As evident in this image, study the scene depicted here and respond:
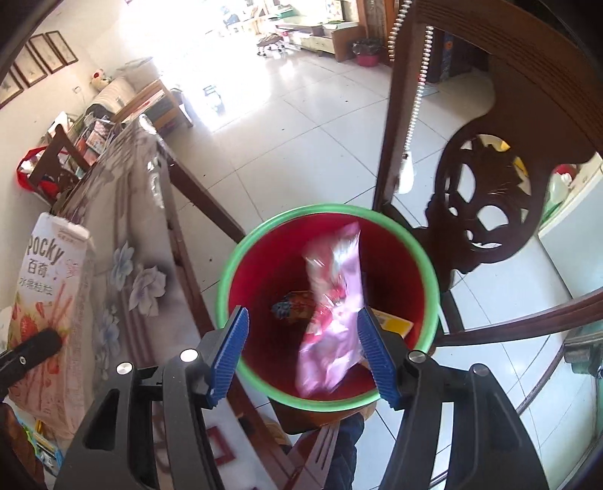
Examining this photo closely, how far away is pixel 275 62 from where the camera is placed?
1.97 m

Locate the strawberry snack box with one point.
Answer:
(49, 320)

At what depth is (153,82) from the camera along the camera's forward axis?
1.24m

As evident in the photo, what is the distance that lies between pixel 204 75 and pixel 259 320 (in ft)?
11.39

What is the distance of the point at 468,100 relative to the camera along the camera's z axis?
1.19 m

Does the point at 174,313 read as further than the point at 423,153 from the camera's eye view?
No

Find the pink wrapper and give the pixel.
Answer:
(332, 313)

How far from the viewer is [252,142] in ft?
4.61

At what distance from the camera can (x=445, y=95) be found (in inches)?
49.24

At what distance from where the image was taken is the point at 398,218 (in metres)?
0.46

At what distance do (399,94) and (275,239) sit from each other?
0.916 ft

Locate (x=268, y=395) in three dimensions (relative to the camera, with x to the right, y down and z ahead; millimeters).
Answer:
(-35, 150, 213)

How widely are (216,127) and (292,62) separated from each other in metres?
1.22

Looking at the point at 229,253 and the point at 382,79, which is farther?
the point at 382,79

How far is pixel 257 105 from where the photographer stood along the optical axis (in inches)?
63.08

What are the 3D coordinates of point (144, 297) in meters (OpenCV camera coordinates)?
(-0.170, 0.047, 0.205)

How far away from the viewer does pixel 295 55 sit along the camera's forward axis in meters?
1.96

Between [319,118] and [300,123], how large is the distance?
0.437ft

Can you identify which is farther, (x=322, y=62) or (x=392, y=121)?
(x=322, y=62)
